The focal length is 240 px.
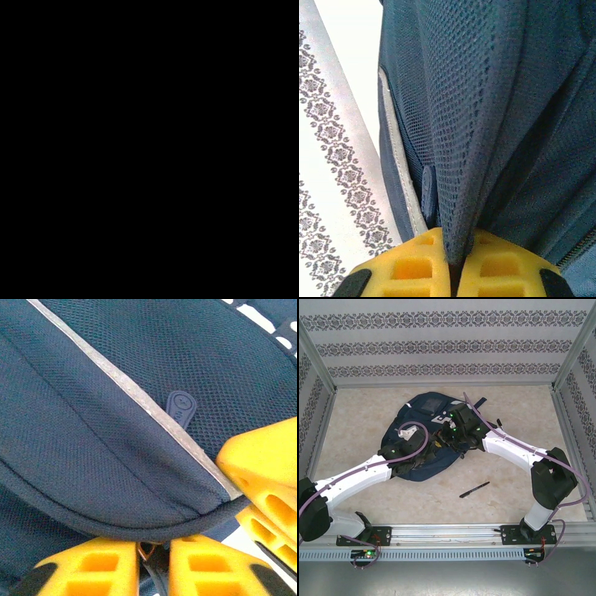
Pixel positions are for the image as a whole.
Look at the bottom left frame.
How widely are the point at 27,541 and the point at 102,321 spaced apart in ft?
0.349

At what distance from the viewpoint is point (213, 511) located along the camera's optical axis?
0.287 ft

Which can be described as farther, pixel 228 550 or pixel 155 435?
pixel 155 435

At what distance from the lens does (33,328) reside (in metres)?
0.106

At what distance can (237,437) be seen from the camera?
0.094 metres

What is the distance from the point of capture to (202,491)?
87mm

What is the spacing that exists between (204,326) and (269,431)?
8.3 centimetres

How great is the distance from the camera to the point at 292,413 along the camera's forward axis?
125 mm

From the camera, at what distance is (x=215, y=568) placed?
0.072 metres

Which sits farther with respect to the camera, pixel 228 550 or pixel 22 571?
pixel 22 571

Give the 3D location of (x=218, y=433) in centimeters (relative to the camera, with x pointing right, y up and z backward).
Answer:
(3.1, 0.6, -10.9)

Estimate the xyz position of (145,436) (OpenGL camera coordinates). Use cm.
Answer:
(-0.1, 0.4, -9.3)

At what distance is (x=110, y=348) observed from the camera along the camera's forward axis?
0.114 m

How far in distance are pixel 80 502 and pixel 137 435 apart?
0.105 feet

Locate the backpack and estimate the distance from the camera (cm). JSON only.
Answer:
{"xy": [68, 423], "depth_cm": 9.6}

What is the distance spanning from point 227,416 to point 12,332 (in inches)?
4.02

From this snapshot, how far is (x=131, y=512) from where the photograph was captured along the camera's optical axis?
0.082 meters
